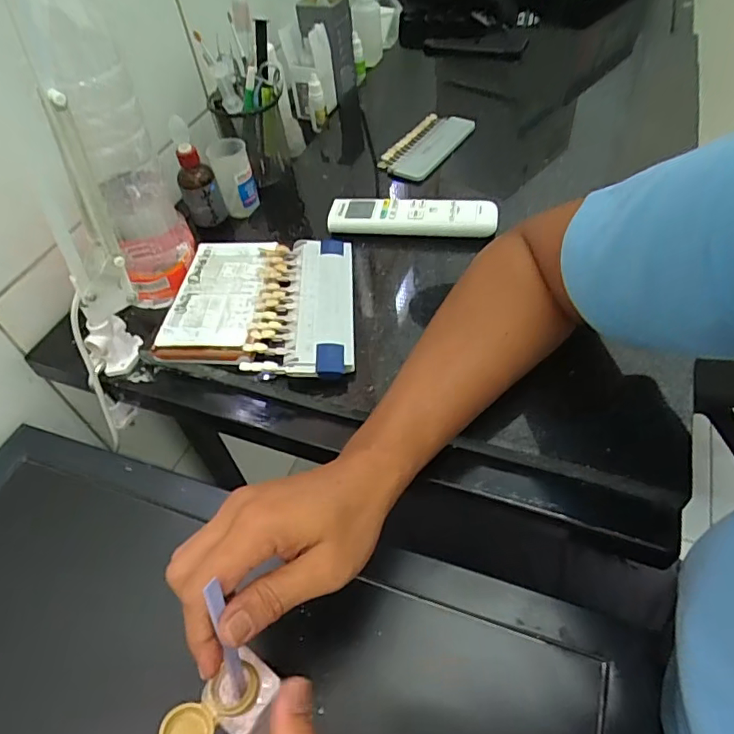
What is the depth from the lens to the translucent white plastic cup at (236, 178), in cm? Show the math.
Opposite edges: (222, 138), (245, 218)
True size across the view ≈ 10.1 cm
Apparent size = sqrt((245 - 222)^2 + (218 - 138)^2) = 83 px
Focal length ≈ 530 px
Distance = focal length * true size / apparent size = 530 * 10.1 / 83 = 64.5 cm
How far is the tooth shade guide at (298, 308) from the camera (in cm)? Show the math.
Opposite edges: (299, 241), (299, 377)
True size across the view ≈ 12.8 cm
Apparent size = 377 - 241 = 136 px
Distance = focal length * true size / apparent size = 530 * 12.8 / 136 = 49.9 cm
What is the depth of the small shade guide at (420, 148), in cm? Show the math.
Opposite edges: (393, 177), (455, 116)
True size across the view ≈ 11.1 cm
Apparent size = sqrt((455 - 393)^2 + (177 - 116)^2) = 87 px
Distance = focal length * true size / apparent size = 530 * 11.1 / 87 = 67.6 cm
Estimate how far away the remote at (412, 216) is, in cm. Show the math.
Opposite edges: (327, 216), (498, 219)
True size across the view ≈ 18.3 cm
Apparent size = sqrt((498 - 327)^2 + (219 - 216)^2) = 171 px
Distance = focal length * true size / apparent size = 530 * 18.3 / 171 = 56.7 cm
